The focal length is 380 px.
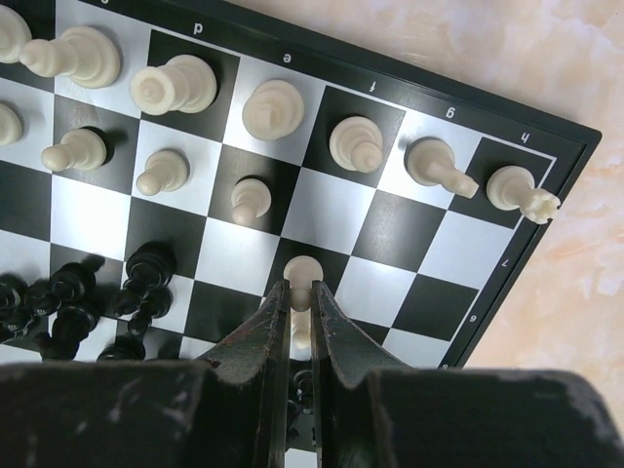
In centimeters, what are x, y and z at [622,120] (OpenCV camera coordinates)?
(13.2, -5.0, 16.0)

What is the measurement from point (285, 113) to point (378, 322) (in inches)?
4.48

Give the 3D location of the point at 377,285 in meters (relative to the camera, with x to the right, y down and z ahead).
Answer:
(0.030, 0.022, 0.173)

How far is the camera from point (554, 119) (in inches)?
5.70

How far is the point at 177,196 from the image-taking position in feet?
0.508

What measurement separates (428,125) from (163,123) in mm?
100

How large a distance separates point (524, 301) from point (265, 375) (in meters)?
0.179

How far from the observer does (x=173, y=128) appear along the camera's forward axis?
0.144 metres

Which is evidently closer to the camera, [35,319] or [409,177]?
[409,177]

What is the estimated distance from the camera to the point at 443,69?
15.1cm

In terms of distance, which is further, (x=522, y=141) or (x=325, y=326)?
(x=522, y=141)

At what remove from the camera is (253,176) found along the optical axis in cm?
15.2

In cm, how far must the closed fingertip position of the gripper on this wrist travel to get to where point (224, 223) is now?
4.3

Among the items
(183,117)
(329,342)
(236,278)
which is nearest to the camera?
(329,342)

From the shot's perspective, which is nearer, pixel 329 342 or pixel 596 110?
pixel 329 342

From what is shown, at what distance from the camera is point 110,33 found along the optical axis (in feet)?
0.426

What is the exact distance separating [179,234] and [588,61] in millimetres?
180

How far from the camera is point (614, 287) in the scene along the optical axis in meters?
0.194

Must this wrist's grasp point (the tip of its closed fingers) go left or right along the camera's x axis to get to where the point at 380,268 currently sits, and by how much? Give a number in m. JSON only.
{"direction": "right", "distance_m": 0.034}

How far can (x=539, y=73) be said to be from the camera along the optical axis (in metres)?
0.152

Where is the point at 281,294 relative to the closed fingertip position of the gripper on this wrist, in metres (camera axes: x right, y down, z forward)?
(-0.006, -0.002, -0.025)

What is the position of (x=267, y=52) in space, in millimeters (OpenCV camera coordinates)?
(-16, -65, 133)

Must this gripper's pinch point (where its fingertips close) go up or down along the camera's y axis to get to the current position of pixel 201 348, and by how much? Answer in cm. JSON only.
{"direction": "down", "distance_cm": 3.5}

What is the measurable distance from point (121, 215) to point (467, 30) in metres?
0.157

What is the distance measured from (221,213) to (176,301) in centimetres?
5.0

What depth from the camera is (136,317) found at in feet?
0.516

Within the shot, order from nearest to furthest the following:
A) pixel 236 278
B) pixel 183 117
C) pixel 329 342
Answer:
pixel 329 342, pixel 183 117, pixel 236 278
